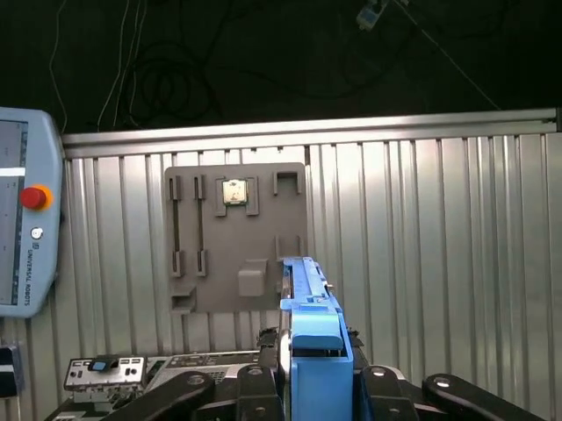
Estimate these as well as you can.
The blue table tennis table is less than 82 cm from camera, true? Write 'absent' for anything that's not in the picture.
absent
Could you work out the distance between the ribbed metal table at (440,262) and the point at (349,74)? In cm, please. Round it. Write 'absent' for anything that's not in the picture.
102 cm
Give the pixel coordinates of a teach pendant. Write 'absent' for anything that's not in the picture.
(23,220)
